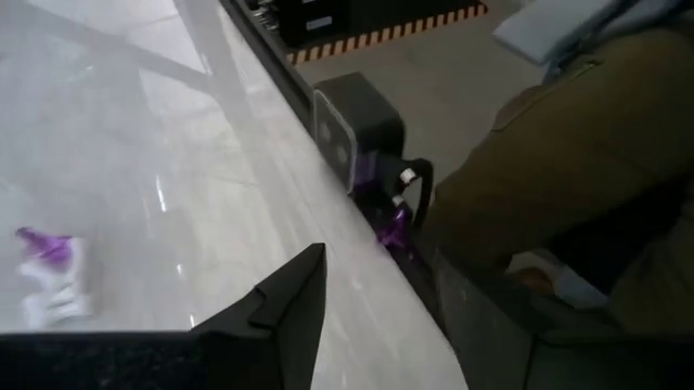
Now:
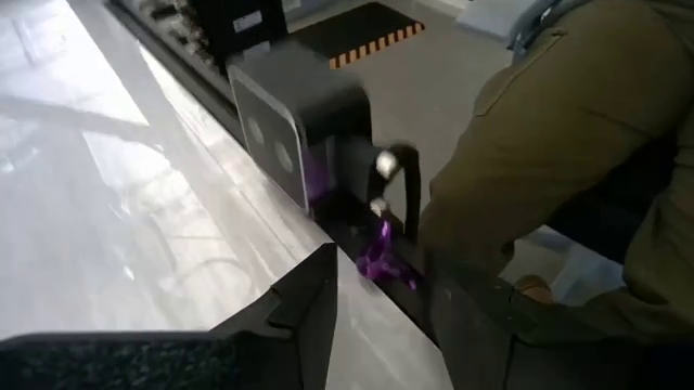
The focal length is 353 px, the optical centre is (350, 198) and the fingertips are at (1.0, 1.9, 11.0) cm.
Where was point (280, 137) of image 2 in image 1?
[342, 142]
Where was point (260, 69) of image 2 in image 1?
[337, 95]
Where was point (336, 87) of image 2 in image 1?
[383, 117]
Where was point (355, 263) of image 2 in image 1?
[375, 234]
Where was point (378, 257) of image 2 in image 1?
[391, 232]
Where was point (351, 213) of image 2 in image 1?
[379, 200]
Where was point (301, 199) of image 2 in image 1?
[347, 184]
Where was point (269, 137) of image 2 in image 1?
[334, 139]
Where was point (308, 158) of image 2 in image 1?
[358, 161]
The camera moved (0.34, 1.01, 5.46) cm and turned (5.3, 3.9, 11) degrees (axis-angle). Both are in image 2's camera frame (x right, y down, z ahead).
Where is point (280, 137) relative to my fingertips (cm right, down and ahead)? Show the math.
In image 1: (342, 142)
Lens distortion: small
Corrected for the turn = (342, 142) rotated by (-5.3, -3.9, -11) degrees = (311, 180)
Parallax in y = 180 - 137 = 43 px
Pixels from centre = 180 - 198 = -18 px
Depth = (focal length · move down - pixels from centre · move ahead) / parallax = (353 · 1.01 - (-18) · 5.46) / 43 = (356.53 - (-98.28)) / 43 = 454.81 / 43 = 10.6 cm
Right of the camera = (x - centre x) · depth / focal length = (280 - 350) · 10.6 / 353 = -2.1 cm
Down from the camera = (y - centre y) · depth / focal length = (137 - 198) · 10.6 / 353 = -1.8 cm
Offset = (right, down, depth) - fingertips = (-2.1, -1.8, 10.6) - (1.0, 1.9, 11.0) = (-3.1, -3.7, -0.4) cm
If I closed now, would that point be between the fingertips? no
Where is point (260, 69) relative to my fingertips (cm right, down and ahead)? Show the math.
In image 1: (337, 95)
Lens distortion: small
Corrected for the turn = (337, 95) rotated by (-5.3, -3.9, -11) degrees = (297, 135)
Parallax in y = 135 - 69 = 66 px
Pixels from centre = 135 - 198 = -63 px
Depth = (focal length · move down - pixels from centre · move ahead) / parallax = (353 · 1.01 - (-63) · 5.46) / 66 = (356.53 - (-343.98)) / 66 = 700.51 / 66 = 10.6 cm
Right of the camera = (x - centre x) · depth / focal length = (260 - 350) · 10.6 / 353 = -2.7 cm
Down from the camera = (y - centre y) · depth / focal length = (69 - 198) · 10.6 / 353 = -3.9 cm
Offset = (right, down, depth) - fingertips = (-2.7, -3.9, 10.6) - (1.0, 1.9, 11.0) = (-3.7, -5.8, -0.4) cm
If I closed now, would that point be between the fingertips? no
